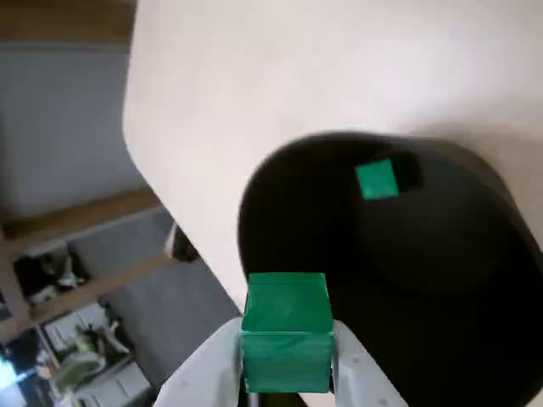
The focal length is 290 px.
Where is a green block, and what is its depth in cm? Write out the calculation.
Pixel: (376, 175)
Edge pixels: (373, 163), (381, 197)
Size in pixels = sqrt((381 - 373)^2 + (197 - 163)^2) = 35 px
True size: about 2.3 cm
Depth = focal length * true size / size in pixels = 290 * 2.3 / 35 = 19.1 cm
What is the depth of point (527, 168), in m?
0.150
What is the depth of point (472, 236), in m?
0.176
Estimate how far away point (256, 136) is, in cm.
26.3
